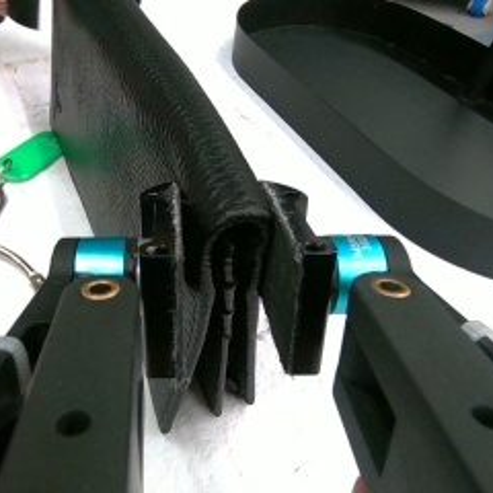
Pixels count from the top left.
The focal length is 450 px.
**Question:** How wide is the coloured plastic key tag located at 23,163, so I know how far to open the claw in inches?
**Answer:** 0.7 in

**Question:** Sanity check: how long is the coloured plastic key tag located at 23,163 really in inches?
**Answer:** 1.3 in

